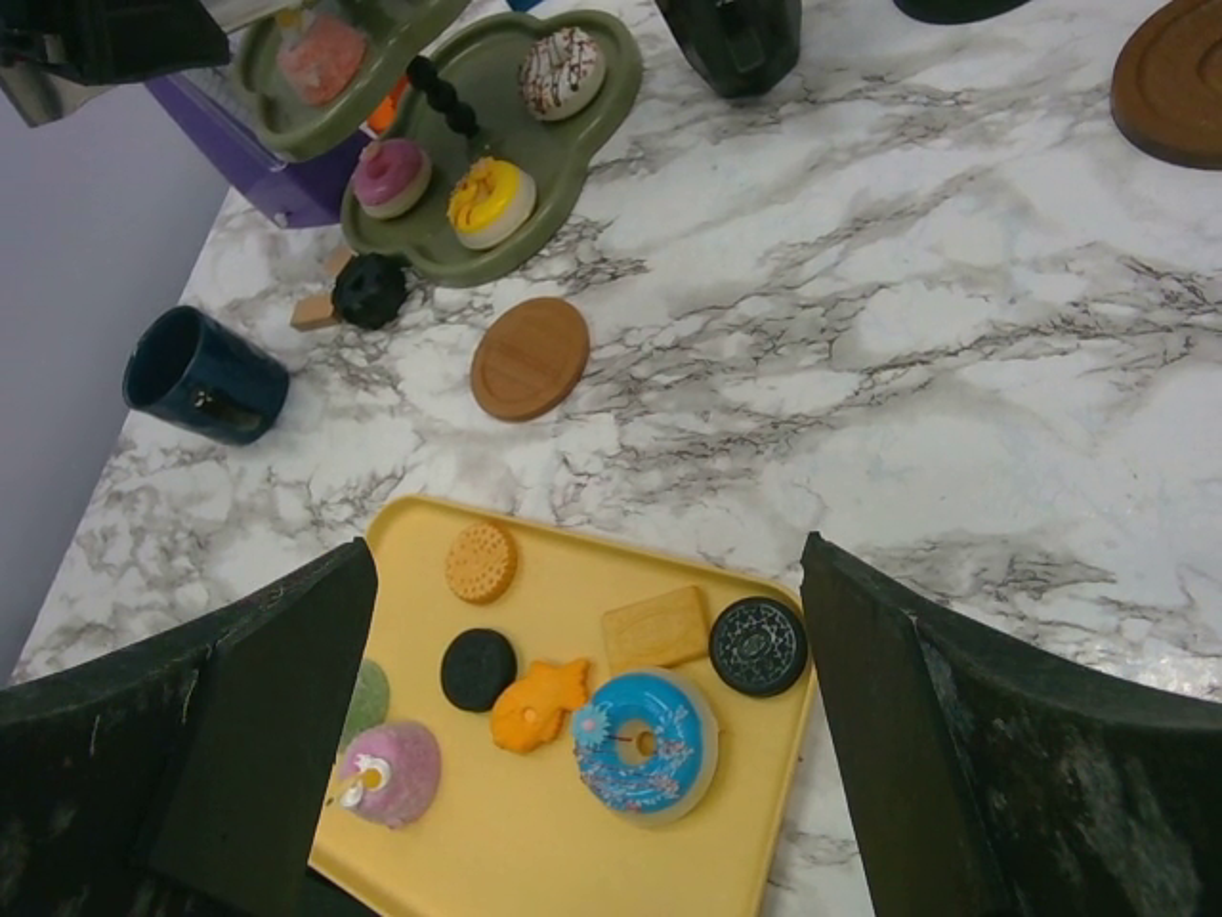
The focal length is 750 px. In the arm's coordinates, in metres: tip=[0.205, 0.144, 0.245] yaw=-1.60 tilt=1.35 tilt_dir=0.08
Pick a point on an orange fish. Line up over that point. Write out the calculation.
Orange fish: pixel (527, 711)
Where the gripper would land: (840, 706)
Error right in the image ≈ -0.157 m
Error up in the image ≈ 0.007 m
Image right, in the arm's axes = (cos(yaw), sin(yaw)) = (cos(-1.60), sin(-1.60)) = (-0.029, -1.000)
Image up, in the arm's axes = (-sin(yaw), cos(yaw)) = (1.000, -0.029)
Move = error right * image right + error up * image up = -0.157 * (-0.029, -1.000) + 0.007 * (1.000, -0.029) = (0.012, 0.157) m
Goal = tip + move = (0.205, 0.144) + (0.012, 0.157) = (0.217, 0.301) m
Length of the move = sqrt(0.012^2 + 0.157^2) = 0.157 m
Lined up before moving (within 0.02 m)? 0.157 >= 0.02, so no
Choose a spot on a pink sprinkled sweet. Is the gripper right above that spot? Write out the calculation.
Pink sprinkled sweet: pixel (392, 759)
Where the gripper would land: (840, 706)
Error right in the image ≈ -0.233 m
Error up in the image ≈ -0.014 m
Image right, in the arm's axes = (cos(yaw), sin(yaw)) = (cos(-1.60), sin(-1.60)) = (-0.029, -1.000)
Image up, in the arm's axes = (-sin(yaw), cos(yaw)) = (1.000, -0.029)
Move = error right * image right + error up * image up = -0.233 * (-0.029, -1.000) + (-0.014) * (1.000, -0.029) = (-0.007, 0.233) m
Goal = tip + move = (0.205, 0.144) + (-0.007, 0.233) = (0.198, 0.377) m
Length of the move = sqrt((-0.007)^2 + 0.233^2) = 0.233 m
Lined up (within 0.02 m)? 0.233 >= 0.02, so no
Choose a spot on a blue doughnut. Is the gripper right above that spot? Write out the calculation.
Blue doughnut: pixel (655, 702)
Where the gripper would land: (840, 706)
Error right in the image ≈ -0.077 m
Error up in the image ≈ 0.005 m
Image right, in the arm's axes = (cos(yaw), sin(yaw)) = (cos(-1.60), sin(-1.60)) = (-0.029, -1.000)
Image up, in the arm's axes = (-sin(yaw), cos(yaw)) = (1.000, -0.029)
Move = error right * image right + error up * image up = -0.077 * (-0.029, -1.000) + 0.005 * (1.000, -0.029) = (0.007, 0.077) m
Goal = tip + move = (0.205, 0.144) + (0.007, 0.077) = (0.212, 0.221) m
Length of the move = sqrt(0.007^2 + 0.077^2) = 0.077 m
Lined up (within 0.02 m)? 0.077 >= 0.02, so no
